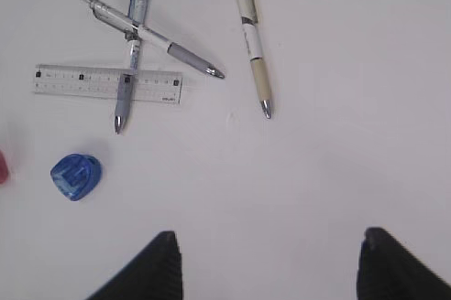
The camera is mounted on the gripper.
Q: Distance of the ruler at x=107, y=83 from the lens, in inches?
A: It's about 16.9 in away.
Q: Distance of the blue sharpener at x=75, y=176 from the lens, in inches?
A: It's about 16.4 in away.
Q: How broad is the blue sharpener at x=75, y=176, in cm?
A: Something like 4.3 cm.
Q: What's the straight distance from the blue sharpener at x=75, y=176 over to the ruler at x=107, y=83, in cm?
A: Around 9.2 cm.
